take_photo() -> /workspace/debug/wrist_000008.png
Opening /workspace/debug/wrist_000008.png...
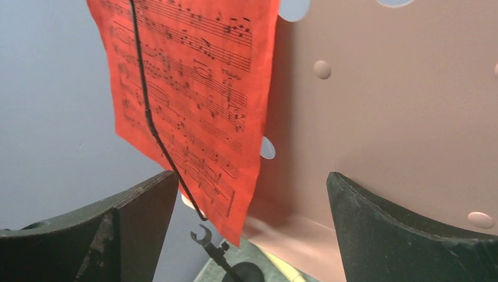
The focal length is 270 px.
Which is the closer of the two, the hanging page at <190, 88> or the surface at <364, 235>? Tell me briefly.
The surface at <364, 235> is nearer.
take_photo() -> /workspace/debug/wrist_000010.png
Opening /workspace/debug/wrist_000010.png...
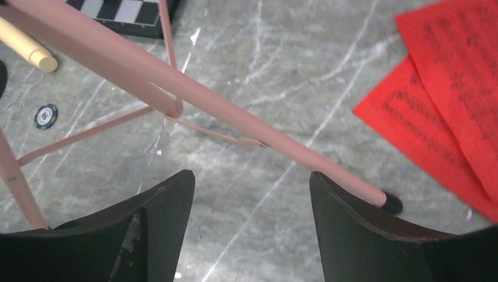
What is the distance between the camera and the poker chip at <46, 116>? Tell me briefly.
I'd estimate 0.408 m.
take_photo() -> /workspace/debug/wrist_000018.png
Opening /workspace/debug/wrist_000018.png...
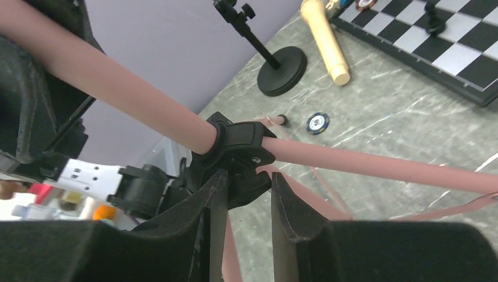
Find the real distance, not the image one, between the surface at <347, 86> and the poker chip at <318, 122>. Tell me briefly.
~0.075 m
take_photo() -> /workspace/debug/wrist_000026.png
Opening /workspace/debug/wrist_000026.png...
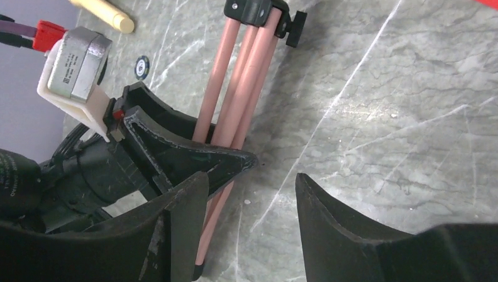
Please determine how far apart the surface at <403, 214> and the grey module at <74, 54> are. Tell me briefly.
My estimate is 0.257 m.
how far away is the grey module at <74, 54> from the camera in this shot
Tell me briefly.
Estimated at 0.177 m.
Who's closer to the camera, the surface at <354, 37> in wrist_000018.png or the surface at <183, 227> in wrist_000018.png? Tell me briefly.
Looks like the surface at <183, 227> in wrist_000018.png.
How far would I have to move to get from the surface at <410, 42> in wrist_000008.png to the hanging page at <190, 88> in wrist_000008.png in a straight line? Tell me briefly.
About 0.139 m, straight-line.
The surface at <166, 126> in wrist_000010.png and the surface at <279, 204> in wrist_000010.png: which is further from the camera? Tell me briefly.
The surface at <166, 126> in wrist_000010.png.
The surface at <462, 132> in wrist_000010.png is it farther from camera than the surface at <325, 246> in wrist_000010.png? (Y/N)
Y
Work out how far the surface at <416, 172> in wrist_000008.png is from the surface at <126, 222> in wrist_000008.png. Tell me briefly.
Close to 0.118 m.
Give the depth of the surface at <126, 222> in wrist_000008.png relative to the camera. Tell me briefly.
Its depth is about 0.097 m.
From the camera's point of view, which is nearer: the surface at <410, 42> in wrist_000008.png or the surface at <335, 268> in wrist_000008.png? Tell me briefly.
The surface at <410, 42> in wrist_000008.png is in front.
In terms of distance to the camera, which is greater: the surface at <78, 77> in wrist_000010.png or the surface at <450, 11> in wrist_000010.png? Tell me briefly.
The surface at <78, 77> in wrist_000010.png is deeper.
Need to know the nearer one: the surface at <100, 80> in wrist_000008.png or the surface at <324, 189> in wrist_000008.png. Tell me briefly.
The surface at <324, 189> in wrist_000008.png is closest.
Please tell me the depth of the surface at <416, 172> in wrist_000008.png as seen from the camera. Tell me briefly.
0.114 m.
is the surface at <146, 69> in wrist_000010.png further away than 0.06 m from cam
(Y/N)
Y
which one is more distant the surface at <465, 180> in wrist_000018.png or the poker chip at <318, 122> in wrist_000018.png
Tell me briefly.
The poker chip at <318, 122> in wrist_000018.png, I'd say.
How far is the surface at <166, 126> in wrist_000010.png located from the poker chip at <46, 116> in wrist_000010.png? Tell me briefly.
0.202 m
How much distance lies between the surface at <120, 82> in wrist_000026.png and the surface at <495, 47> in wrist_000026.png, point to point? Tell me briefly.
About 0.511 m.
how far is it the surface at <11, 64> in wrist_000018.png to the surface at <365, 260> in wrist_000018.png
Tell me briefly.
0.122 m
